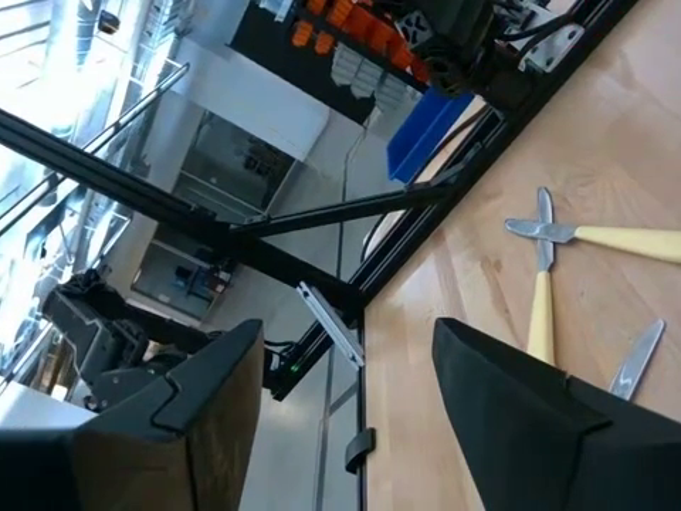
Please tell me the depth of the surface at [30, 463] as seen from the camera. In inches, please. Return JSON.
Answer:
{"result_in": 1.3}
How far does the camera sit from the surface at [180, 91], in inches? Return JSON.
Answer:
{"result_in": 188.9}
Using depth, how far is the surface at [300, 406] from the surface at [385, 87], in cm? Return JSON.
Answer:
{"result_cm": 217.9}
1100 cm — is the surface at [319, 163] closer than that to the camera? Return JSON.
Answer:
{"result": true}
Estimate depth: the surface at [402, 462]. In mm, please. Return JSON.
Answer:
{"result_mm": 465}
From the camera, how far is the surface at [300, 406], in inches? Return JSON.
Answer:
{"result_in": 126.8}
